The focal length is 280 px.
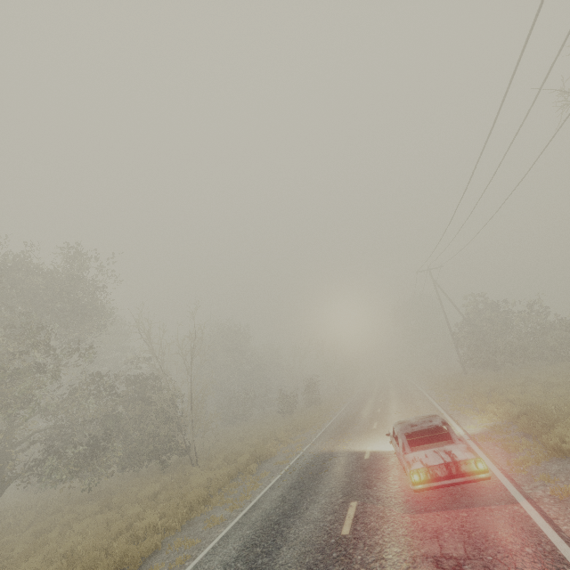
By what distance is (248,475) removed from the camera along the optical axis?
12711 mm

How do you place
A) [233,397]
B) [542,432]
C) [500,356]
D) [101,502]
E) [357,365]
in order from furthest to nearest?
[357,365], [233,397], [500,356], [101,502], [542,432]

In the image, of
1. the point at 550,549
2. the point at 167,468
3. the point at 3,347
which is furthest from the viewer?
the point at 167,468

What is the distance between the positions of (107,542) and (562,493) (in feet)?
40.3

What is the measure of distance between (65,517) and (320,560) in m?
12.8

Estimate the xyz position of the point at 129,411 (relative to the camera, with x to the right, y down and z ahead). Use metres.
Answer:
(-10.37, 8.41, 19.02)

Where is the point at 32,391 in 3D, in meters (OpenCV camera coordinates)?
(-11.23, 4.74, 12.68)

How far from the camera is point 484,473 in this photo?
6176mm

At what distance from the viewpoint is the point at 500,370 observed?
2462 centimetres

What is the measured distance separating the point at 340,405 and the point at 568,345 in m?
19.5

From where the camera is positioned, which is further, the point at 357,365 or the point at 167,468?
the point at 357,365

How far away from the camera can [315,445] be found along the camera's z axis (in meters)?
14.9

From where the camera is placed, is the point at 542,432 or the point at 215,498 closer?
the point at 542,432

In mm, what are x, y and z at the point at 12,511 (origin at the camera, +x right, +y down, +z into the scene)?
(-15490, 12862, 16172)

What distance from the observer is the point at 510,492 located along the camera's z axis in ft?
20.8

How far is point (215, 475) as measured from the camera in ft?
48.4

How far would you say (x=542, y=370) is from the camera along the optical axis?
20094 mm

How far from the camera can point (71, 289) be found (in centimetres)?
1639

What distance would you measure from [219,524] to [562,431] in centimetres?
1047

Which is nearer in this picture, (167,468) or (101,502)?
(101,502)

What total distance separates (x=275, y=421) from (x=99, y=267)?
21.3 m

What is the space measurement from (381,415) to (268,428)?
1098cm
